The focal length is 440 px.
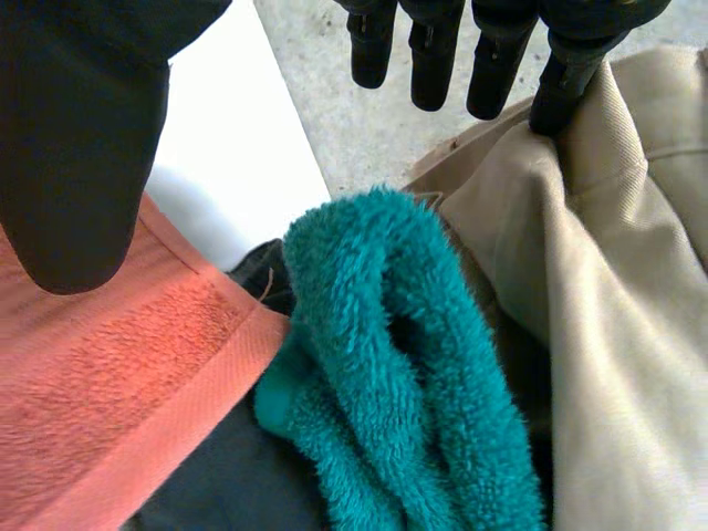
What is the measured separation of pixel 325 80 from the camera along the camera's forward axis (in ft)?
1.758

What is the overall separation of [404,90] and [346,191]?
0.466 feet

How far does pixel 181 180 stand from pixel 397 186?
334mm

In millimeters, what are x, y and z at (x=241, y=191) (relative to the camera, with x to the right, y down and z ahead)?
(-83, -54, 336)

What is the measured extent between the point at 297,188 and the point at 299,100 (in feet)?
0.516

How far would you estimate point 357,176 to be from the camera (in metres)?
0.562

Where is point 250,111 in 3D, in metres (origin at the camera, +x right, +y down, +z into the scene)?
(-0.093, -0.140, 0.405)

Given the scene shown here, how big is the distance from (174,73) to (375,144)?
0.293m

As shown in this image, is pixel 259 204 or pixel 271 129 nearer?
pixel 259 204

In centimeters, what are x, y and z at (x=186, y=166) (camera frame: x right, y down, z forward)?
(-10.4, -6.0, 27.6)

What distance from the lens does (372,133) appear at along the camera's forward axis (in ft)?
1.781

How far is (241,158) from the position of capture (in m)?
0.354

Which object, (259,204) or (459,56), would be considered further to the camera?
(459,56)

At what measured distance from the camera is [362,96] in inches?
20.96

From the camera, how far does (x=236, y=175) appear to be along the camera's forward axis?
336 mm

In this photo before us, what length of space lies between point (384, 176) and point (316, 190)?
0.300 feet

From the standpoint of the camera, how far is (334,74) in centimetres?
53.3

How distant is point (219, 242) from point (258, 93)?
223 mm

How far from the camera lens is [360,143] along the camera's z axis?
549 mm

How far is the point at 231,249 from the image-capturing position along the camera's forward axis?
296 mm
